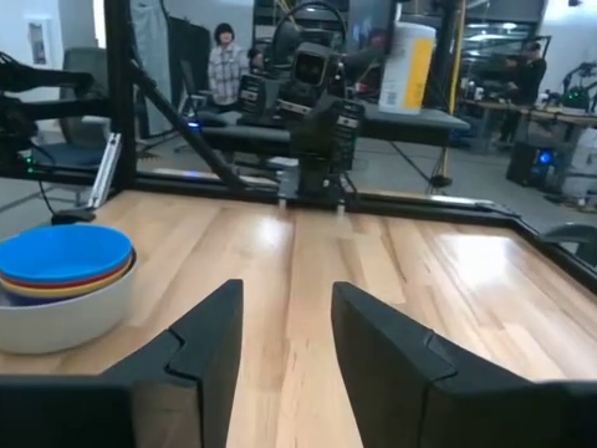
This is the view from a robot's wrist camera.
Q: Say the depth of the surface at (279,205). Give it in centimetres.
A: 74.0 cm.
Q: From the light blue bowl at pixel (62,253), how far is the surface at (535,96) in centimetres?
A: 530.7 cm.
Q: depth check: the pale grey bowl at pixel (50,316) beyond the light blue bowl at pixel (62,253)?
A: No.
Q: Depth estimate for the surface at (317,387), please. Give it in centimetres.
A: 33.0 cm.
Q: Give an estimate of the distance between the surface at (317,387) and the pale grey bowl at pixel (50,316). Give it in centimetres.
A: 22.1 cm.
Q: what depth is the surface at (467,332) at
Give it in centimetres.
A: 43.0 cm.
